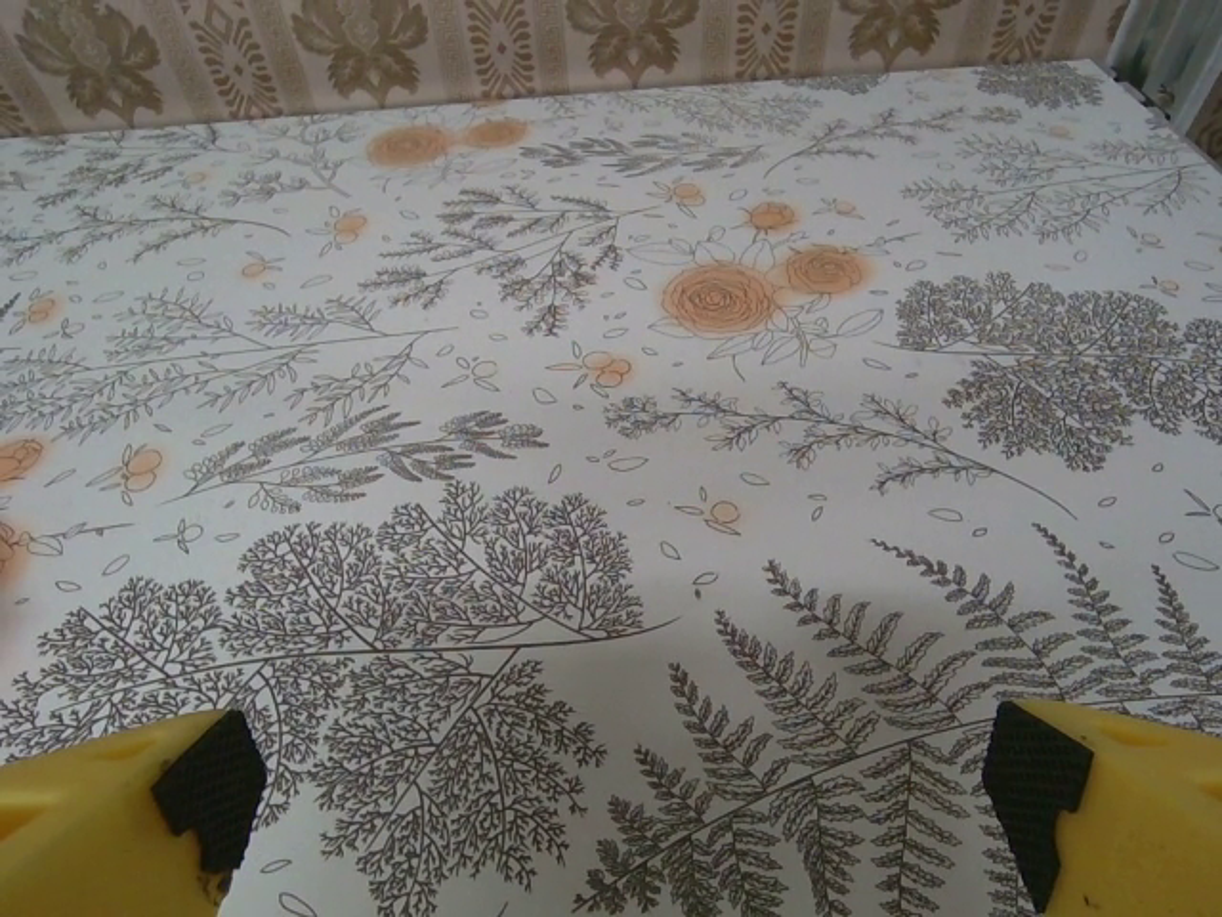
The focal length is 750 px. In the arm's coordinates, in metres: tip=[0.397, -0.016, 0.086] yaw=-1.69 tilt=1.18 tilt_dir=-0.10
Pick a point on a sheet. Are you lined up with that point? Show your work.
Sheet: at (617, 472)
Going straight down, the gripper lands at: (643, 883)
Gap right in the picture ≈ -0.003 m
Gap up in the picture ≈ 0.105 m
Picture right, in the arm's axes = (cos(yaw), sin(yaw)) = (cos(-1.69), sin(-1.69)) = (-0.119, -0.993)
Picture up, in the arm's axes = (-sin(yaw), cos(yaw)) = (0.993, -0.119)
Move = gap right × picture right + gap up × picture up = -0.003 × (-0.119, -0.993) + 0.105 × (0.993, -0.119) = (0.105, -0.010) m
Target = tip + move = (0.397, -0.016) + (0.105, -0.010) = (0.502, -0.026) m
Distance to move = √(0.105² + (-0.010)²) = 0.105 m
Lined up (within 0.02 m)? 0.105 ≥ 0.02, so no
